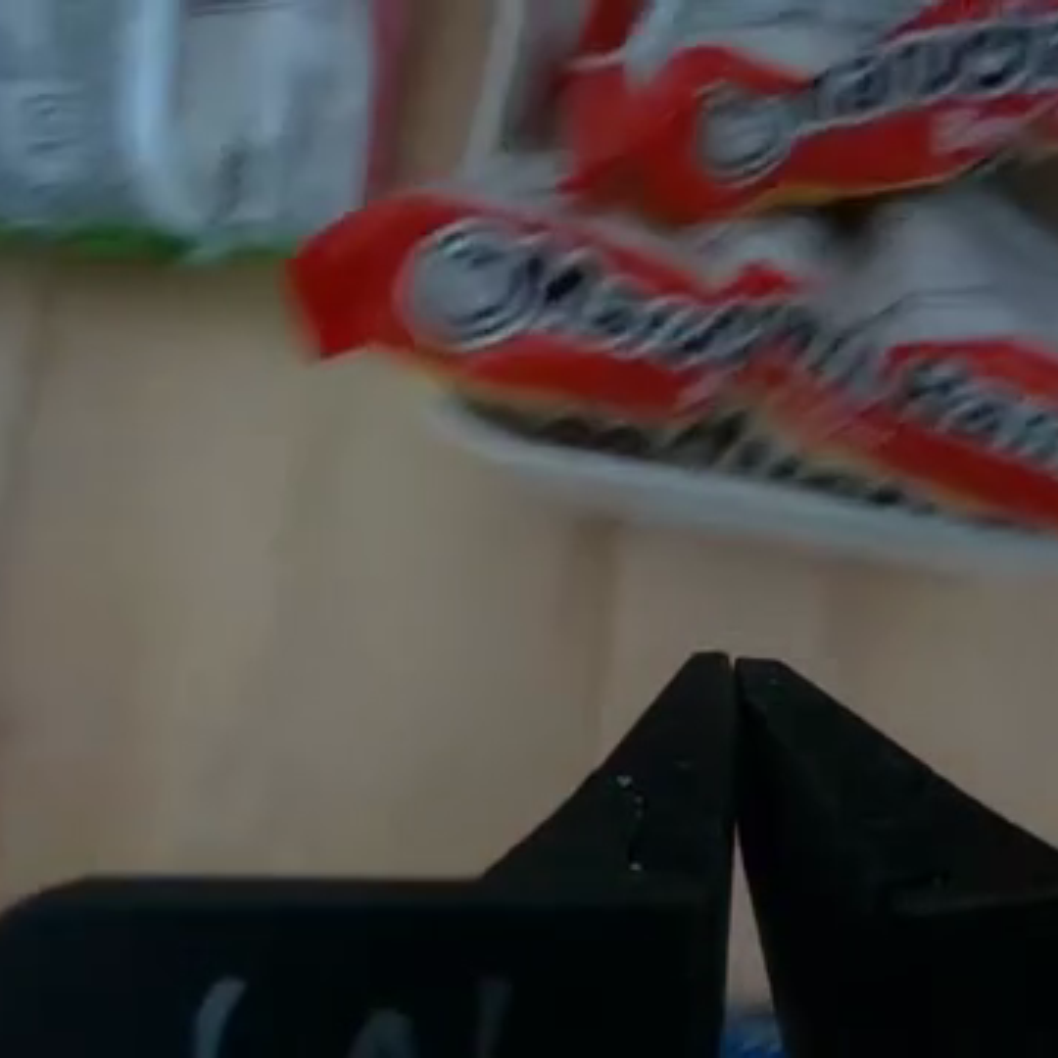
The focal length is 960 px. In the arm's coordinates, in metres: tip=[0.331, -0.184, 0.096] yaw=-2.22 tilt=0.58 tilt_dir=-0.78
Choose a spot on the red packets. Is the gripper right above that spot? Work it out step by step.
Red packets: pixel (853, 383)
Spot straight below the gripper: (667, 730)
Error right in the image ≈ 0.019 m
Error up in the image ≈ 0.045 m
Image right, in the arm's axes = (cos(yaw), sin(yaw)) = (cos(-2.22), sin(-2.22)) = (-0.605, -0.797)
Image up, in the arm's axes = (-sin(yaw), cos(yaw)) = (0.797, -0.605)
Move = error right * image right + error up * image up = 0.019 * (-0.605, -0.797) + 0.045 * (0.797, -0.605) = (0.024, -0.042) m
New position = tip + move = (0.331, -0.184) + (0.024, -0.042) = (0.355, -0.226) m
Length of the move = sqrt(0.024^2 + (-0.042)^2) = 0.048 m
Lined up (within 0.02 m)? 0.048 >= 0.02, so no
